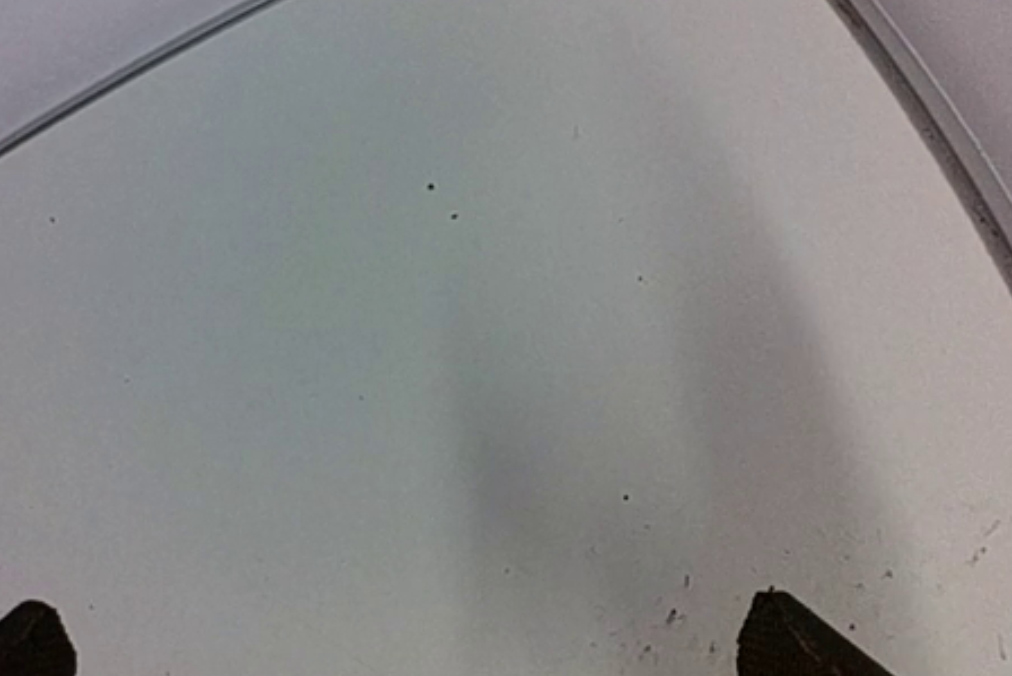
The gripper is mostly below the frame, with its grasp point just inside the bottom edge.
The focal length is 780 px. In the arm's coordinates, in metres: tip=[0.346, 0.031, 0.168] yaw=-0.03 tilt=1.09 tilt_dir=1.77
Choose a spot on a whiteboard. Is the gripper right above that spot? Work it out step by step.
Whiteboard: pixel (520, 306)
Spot straight below the gripper: (621, 671)
Error right in the picture ≈ -0.025 m
Error up in the picture ≈ 0.144 m
Picture right, in the arm's axes = (cos(yaw), sin(yaw)) = (cos(-0.03), sin(-0.03)) = (1.000, -0.030)
Picture up, in the arm's axes = (-sin(yaw), cos(yaw)) = (0.030, 1.000)
Move = error right * picture right + error up * picture up = -0.025 * (1.000, -0.030) + 0.144 * (0.030, 1.000) = (-0.021, 0.145) m
Target = tip + move = (0.346, 0.031) + (-0.021, 0.145) = (0.325, 0.176) m
Distance to move = sqrt((-0.021)^2 + 0.145^2) = 0.147 m
Lined up (within 0.02 m)? 0.147 >= 0.02, so no
